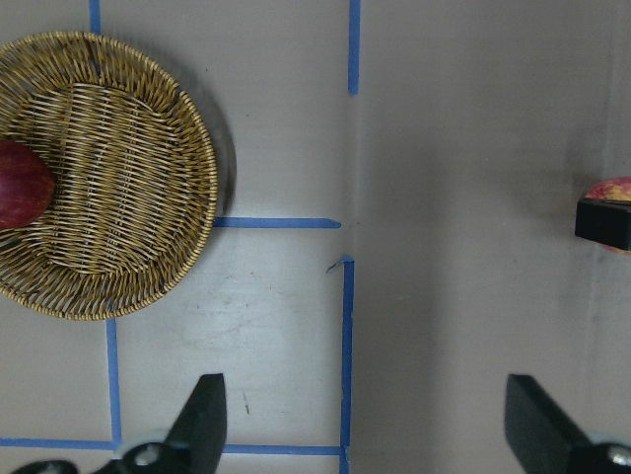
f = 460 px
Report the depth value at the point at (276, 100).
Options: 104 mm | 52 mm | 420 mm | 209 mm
420 mm
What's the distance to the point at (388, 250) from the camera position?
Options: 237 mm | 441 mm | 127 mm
441 mm
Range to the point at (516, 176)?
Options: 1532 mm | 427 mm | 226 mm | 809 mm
427 mm
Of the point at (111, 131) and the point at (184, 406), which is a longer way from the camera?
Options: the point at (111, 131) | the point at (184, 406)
the point at (111, 131)
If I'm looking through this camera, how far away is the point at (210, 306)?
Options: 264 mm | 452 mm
452 mm
